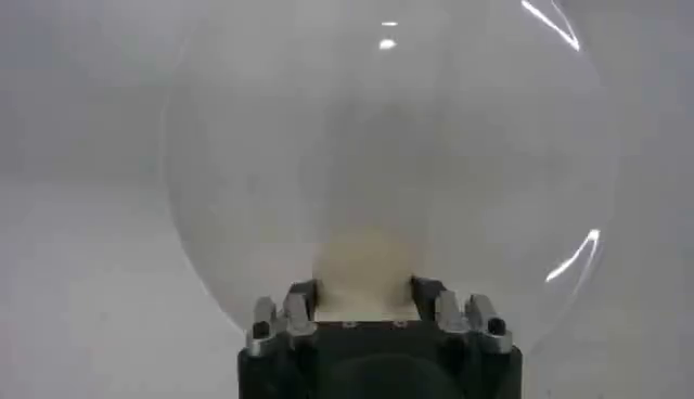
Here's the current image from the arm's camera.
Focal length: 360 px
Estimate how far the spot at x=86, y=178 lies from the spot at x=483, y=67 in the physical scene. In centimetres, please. Around 28.4 centimetres.
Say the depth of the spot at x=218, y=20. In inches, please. Around 9.0 inches.
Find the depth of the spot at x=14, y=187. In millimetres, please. Around 227 millimetres.
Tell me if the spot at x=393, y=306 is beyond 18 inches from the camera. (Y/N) N.
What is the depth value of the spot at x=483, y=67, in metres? Around 0.255 metres.
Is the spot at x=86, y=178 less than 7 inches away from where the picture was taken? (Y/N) N.
